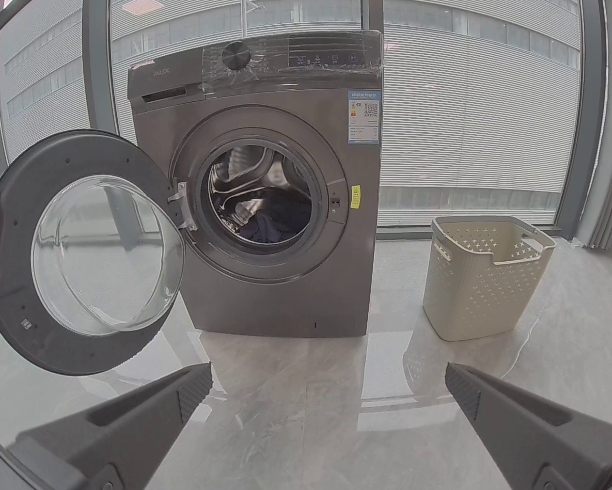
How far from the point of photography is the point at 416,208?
1.381 metres

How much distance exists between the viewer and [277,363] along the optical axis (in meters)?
0.729

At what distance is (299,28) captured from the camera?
97.0 cm

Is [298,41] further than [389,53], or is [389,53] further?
[389,53]

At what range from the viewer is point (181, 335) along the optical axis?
0.836 m

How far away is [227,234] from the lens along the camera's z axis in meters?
0.696

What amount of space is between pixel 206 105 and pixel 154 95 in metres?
0.140

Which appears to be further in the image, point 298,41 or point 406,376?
point 406,376

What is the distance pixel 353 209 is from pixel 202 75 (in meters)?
0.447

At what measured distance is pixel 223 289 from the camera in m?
0.729

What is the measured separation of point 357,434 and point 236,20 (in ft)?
5.542

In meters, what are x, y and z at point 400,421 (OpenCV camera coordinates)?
(0.232, 0.448, 0.531)

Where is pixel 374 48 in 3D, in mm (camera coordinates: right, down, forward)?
(130, -387, 403)

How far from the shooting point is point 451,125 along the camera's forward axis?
1116 millimetres

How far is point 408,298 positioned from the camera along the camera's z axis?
94.8cm

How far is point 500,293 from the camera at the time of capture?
620mm

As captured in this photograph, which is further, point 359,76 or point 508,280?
point 508,280

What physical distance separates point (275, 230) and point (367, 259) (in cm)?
28.0

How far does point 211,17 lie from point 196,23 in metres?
0.089

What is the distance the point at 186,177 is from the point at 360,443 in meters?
0.768

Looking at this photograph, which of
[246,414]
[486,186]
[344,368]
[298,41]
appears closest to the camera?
[298,41]

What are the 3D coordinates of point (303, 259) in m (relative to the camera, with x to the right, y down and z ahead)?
(-0.007, 0.036, 0.656)

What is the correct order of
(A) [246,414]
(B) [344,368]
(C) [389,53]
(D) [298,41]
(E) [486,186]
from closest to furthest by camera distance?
(D) [298,41] → (A) [246,414] → (B) [344,368] → (C) [389,53] → (E) [486,186]
